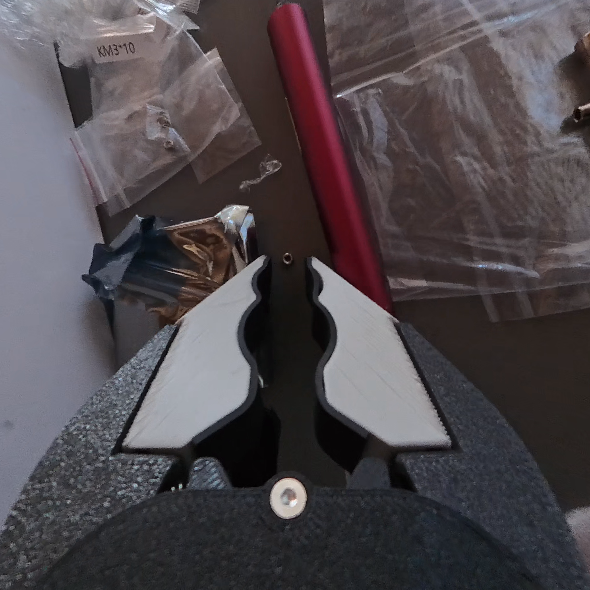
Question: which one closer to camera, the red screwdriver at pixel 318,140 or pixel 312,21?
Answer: the red screwdriver at pixel 318,140

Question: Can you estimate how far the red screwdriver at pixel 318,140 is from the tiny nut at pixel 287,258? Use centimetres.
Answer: 5.5 cm

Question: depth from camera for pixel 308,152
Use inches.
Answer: 5.6 in

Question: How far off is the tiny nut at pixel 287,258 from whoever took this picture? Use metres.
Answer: 0.158 m

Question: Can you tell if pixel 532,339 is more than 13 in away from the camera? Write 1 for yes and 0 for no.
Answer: 0

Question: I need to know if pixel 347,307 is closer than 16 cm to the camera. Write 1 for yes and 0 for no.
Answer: 1

